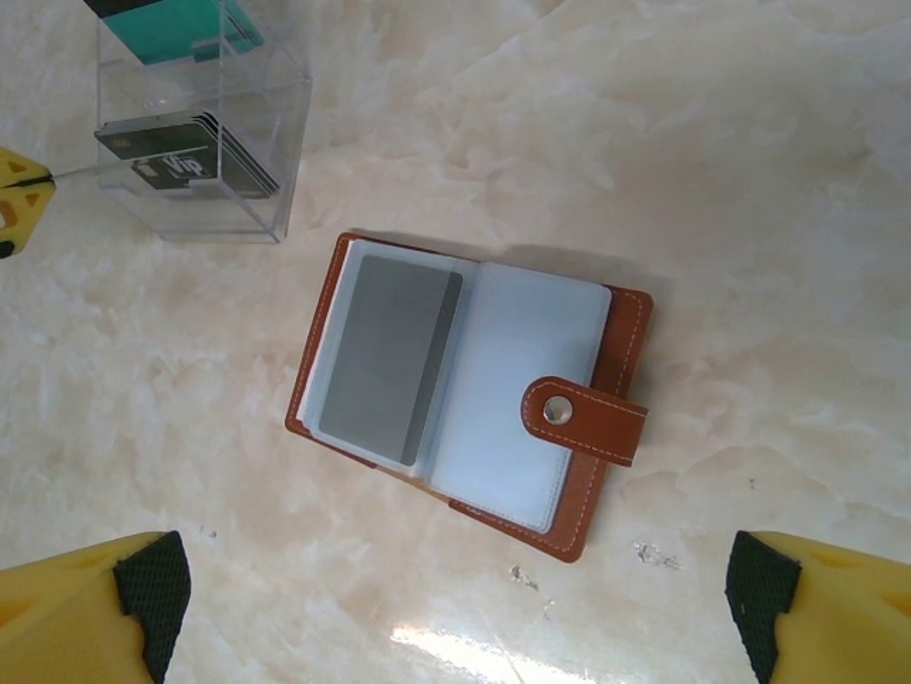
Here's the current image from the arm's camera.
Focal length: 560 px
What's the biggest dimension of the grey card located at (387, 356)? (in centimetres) About 8.6 centimetres.
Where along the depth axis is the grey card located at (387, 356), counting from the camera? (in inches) It's roughly 9.9 inches from the lens.
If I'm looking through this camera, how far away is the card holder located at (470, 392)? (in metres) The depth is 0.229 metres.
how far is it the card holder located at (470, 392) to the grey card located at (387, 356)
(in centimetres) They're about 4.5 centimetres apart.
